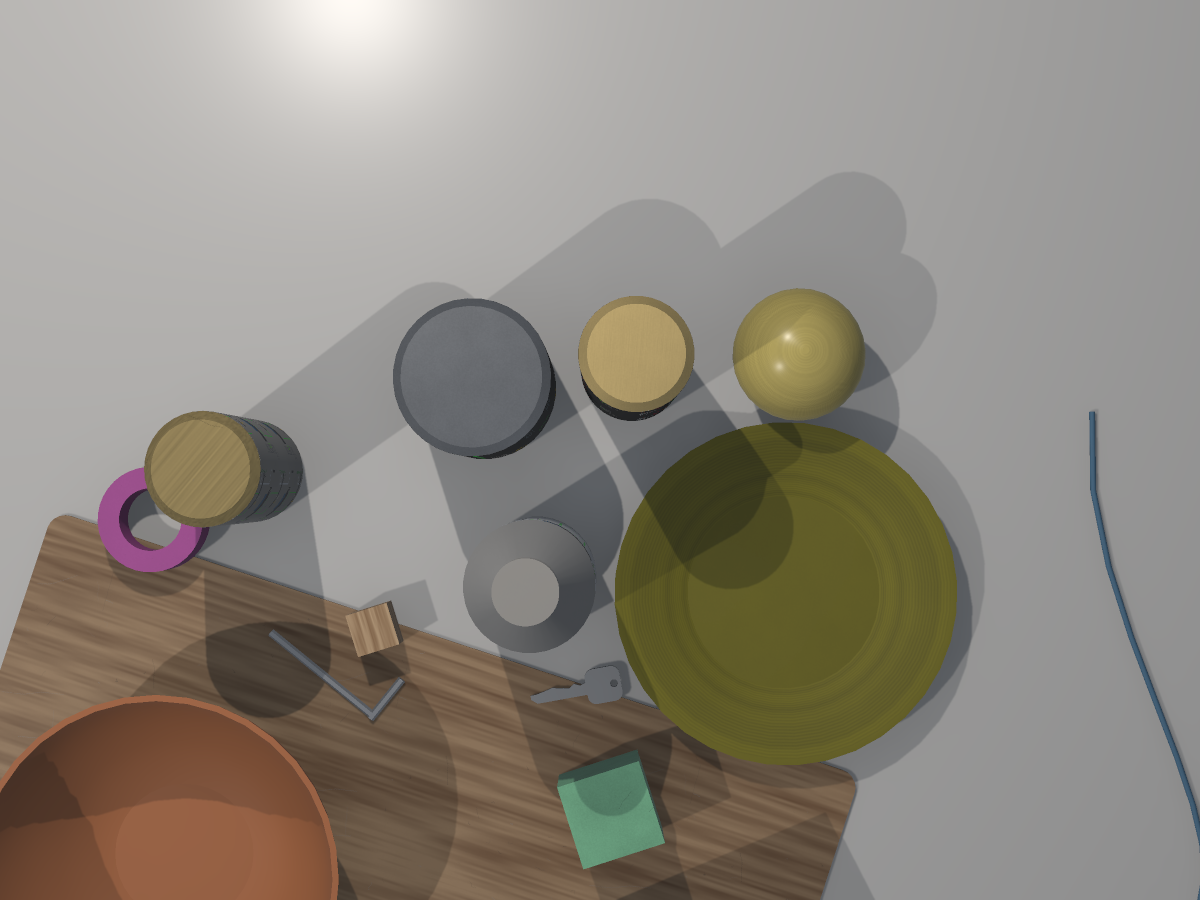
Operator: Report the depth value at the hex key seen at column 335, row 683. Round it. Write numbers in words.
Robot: One hundred one centimetres
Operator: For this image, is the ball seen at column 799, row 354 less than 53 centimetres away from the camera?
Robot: No
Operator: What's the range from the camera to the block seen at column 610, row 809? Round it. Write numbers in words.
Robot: Ninety-seven centimetres
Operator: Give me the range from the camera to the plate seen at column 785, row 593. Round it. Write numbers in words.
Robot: One hundred one centimetres
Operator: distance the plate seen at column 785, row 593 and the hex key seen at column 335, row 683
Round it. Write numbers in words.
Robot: Twenty-four centimetres
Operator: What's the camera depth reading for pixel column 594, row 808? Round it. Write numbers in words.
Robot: Ninety-seven centimetres
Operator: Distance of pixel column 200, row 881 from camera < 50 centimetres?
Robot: No
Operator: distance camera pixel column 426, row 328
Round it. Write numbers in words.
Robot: Ninety-one centimetres
